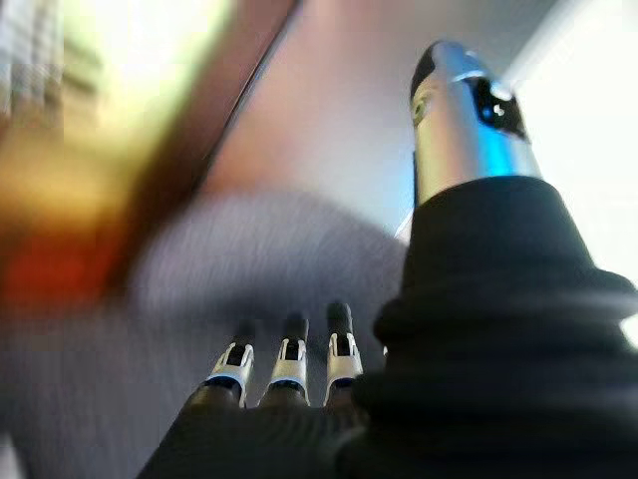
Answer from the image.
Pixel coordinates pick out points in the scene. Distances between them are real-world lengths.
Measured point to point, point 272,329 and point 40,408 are 0.483 m apart.
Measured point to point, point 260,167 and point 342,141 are 0.299 m apart.
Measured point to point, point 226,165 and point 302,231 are 0.494 m apart.
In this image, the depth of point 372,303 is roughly 0.776 m.
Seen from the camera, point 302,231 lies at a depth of 0.796 m.
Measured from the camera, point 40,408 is 0.363 m away.
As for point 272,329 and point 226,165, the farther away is point 226,165.
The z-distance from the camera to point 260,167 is 1.073 m.
